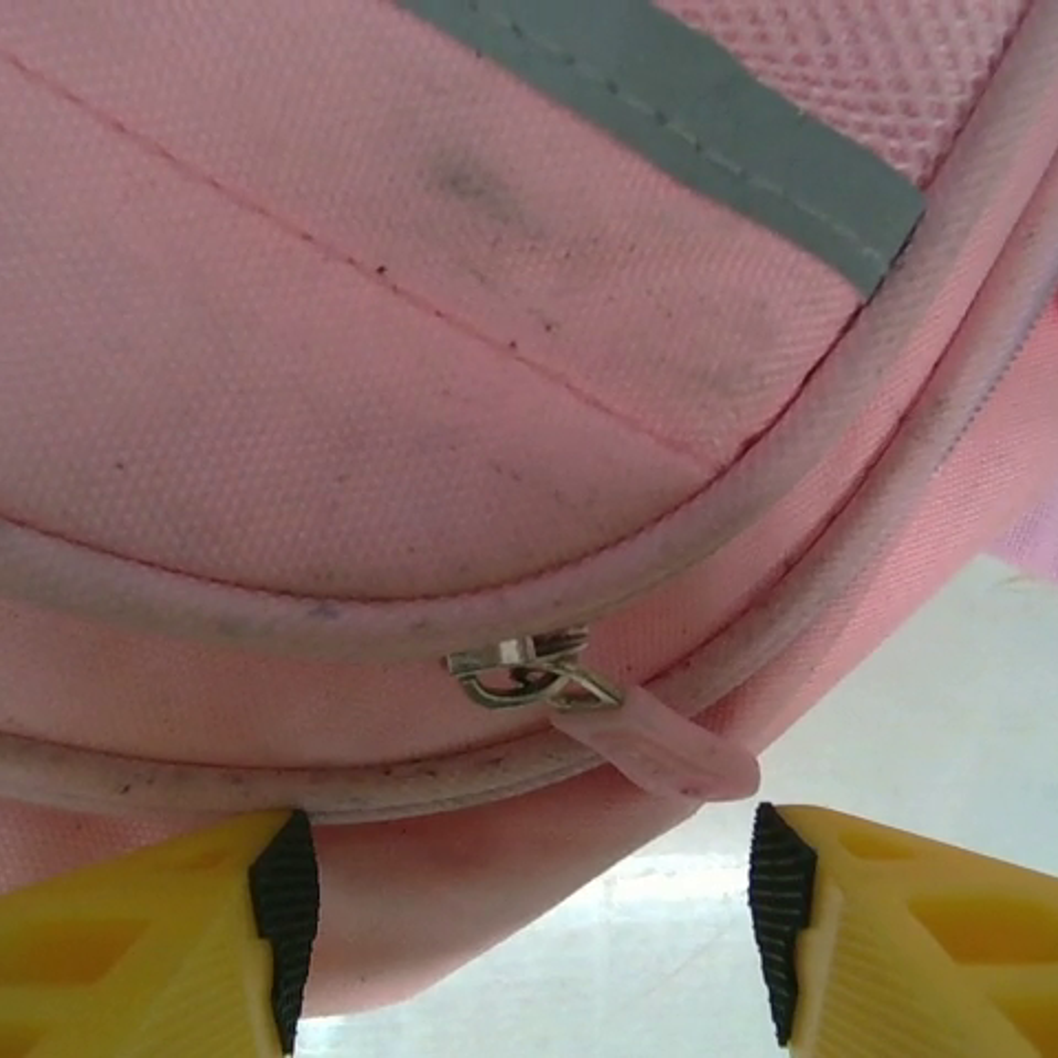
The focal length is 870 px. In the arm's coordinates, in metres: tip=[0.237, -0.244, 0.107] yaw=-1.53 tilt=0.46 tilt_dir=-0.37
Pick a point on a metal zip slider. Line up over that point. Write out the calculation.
Metal zip slider: at (525, 671)
Where the gripper would land: (518, 817)
Error right in the image ≈ -0.002 m
Error up in the image ≈ 0.021 m
Image right, in the arm's axes = (cos(yaw), sin(yaw)) = (cos(-1.53), sin(-1.53)) = (0.041, -0.999)
Image up, in the arm's axes = (-sin(yaw), cos(yaw)) = (0.999, 0.041)
Move = error right × image right + error up × image up = -0.002 × (0.041, -0.999) + 0.021 × (0.999, 0.041) = (0.021, 0.003) m
Goal = tip + move = (0.237, -0.244) + (0.021, 0.003) = (0.258, -0.241) m
Length of the move = √(0.021² + 0.003²) = 0.021 m
Lined up before the move (within 0.02 m)? 0.021 ≥ 0.02, so no
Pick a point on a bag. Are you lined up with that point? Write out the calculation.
Bag: at (366, 331)
Where the gripper would land: (518, 817)
Error right in the image ≈ -0.018 m
Error up in the image ≈ 0.053 m
Image right, in the arm's axes = (cos(yaw), sin(yaw)) = (cos(-1.53), sin(-1.53)) = (0.041, -0.999)
Image up, in the arm's axes = (-sin(yaw), cos(yaw)) = (0.999, 0.041)
Move = error right × image right + error up × image up = -0.018 × (0.041, -0.999) + 0.053 × (0.999, 0.041) = (0.052, 0.020) m
Goal = tip + move = (0.237, -0.244) + (0.052, 0.020) = (0.289, -0.224) m
Length of the move = √(0.052² + 0.020²) = 0.056 m
Lined up (within 0.02 m)? 0.056 ≥ 0.02, so no
